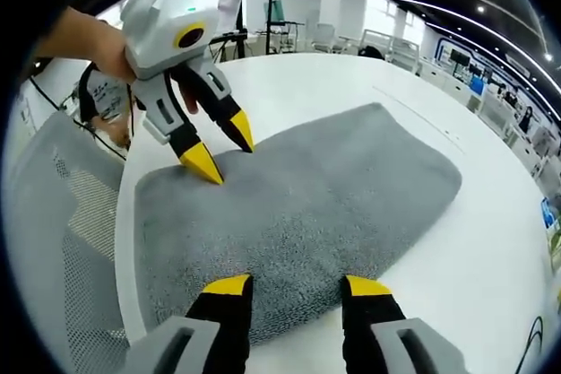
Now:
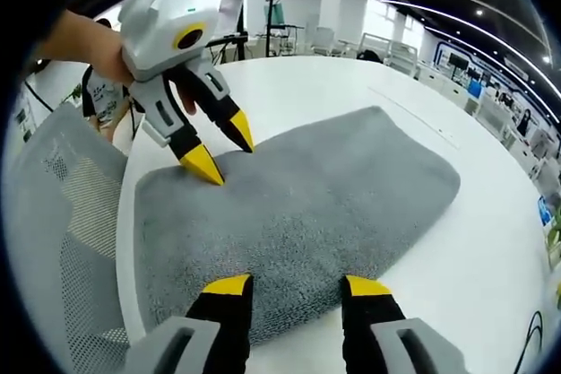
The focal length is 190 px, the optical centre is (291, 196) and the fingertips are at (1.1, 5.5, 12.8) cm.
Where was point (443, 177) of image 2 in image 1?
[444, 174]
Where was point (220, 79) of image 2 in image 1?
[222, 78]
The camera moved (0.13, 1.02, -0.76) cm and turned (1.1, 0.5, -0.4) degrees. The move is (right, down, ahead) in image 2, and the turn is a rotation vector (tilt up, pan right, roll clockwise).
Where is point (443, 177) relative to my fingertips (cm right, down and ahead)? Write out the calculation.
Same point in image 1: (444, 174)
Lens distortion: too large to triangulate
Depth ~ 18.5 cm
Right of the camera ~ 19.4 cm
Down from the camera ~ -2.4 cm
From the fingertips = (right, down, depth) - fingertips = (19.4, -2.4, 18.5) - (1.1, 5.5, 12.8) = (18.3, -7.9, 5.7) cm
Would closing now pinch that exact spot? no
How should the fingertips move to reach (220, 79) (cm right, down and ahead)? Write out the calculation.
Same point in image 1: (222, 78)
Lens distortion: too large to triangulate
Depth ~ 15.6 cm
Right of the camera ~ -7.2 cm
Down from the camera ~ -11.8 cm
From the fingertips = (right, down, depth) - fingertips = (-7.2, -11.8, 15.6) - (1.1, 5.5, 12.8) = (-8.3, -17.3, 2.8) cm
Would closing now pinch that exact spot? no
